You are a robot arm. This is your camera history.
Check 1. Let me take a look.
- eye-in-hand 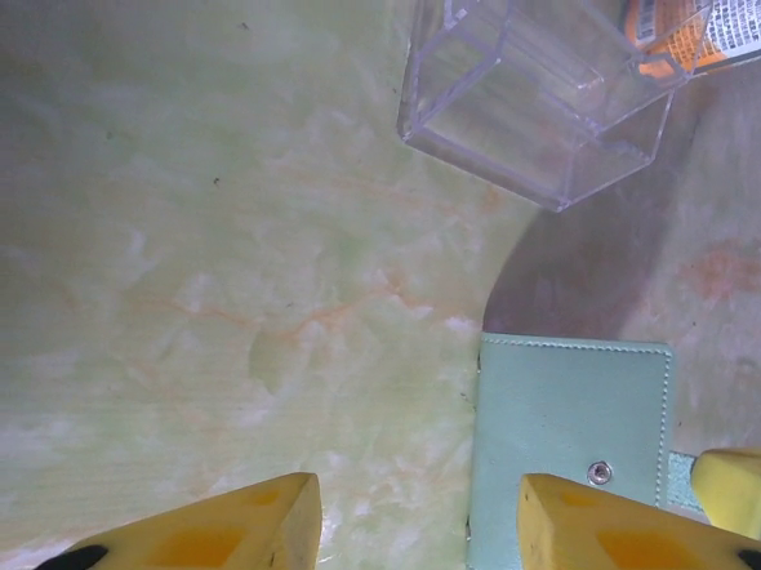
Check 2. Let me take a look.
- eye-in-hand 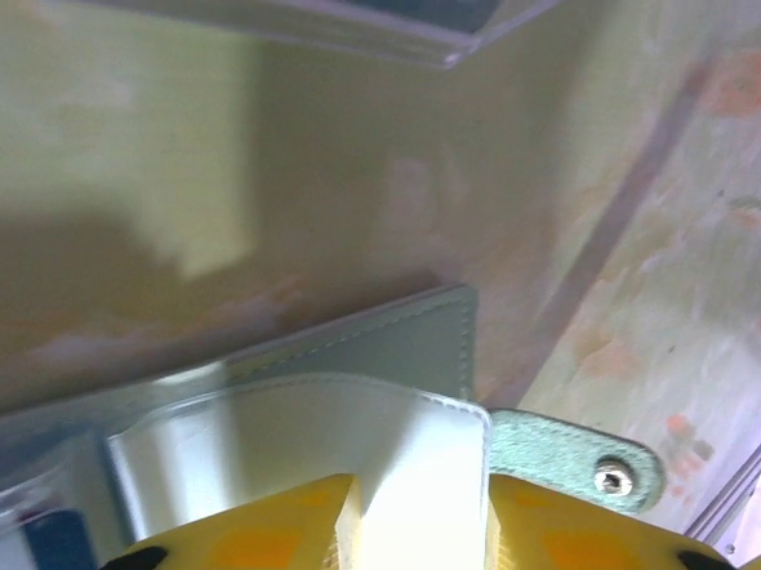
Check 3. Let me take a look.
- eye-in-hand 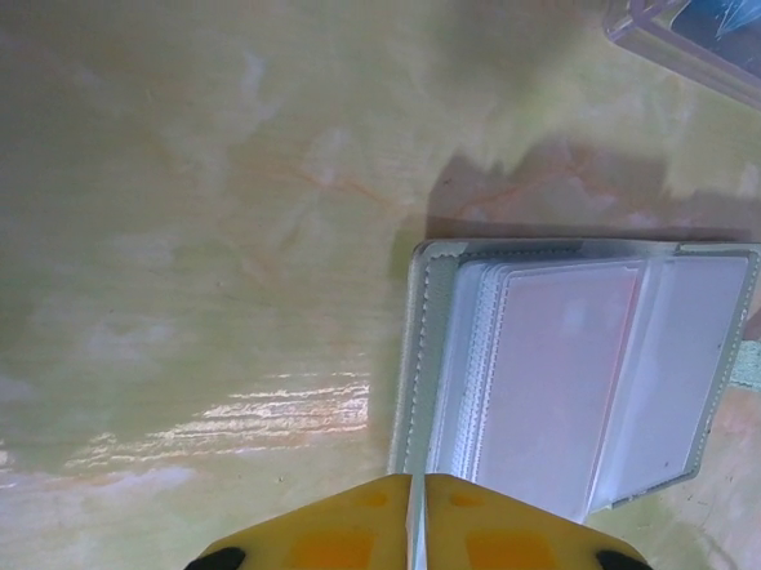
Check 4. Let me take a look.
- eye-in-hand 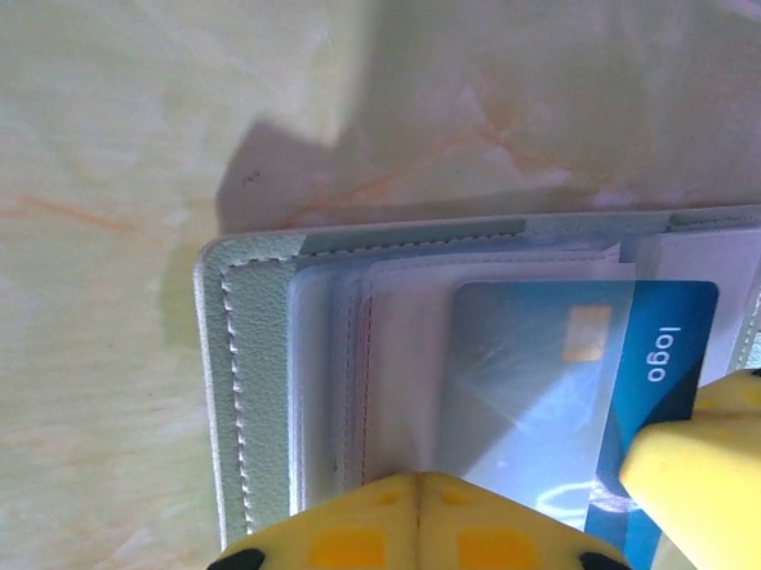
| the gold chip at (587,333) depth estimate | 95 mm |
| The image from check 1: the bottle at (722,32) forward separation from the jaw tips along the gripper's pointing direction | 207 mm |
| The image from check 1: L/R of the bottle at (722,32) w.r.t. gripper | right |
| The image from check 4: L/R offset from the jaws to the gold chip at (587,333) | right: 31 mm |
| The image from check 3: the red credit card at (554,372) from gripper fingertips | 61 mm |
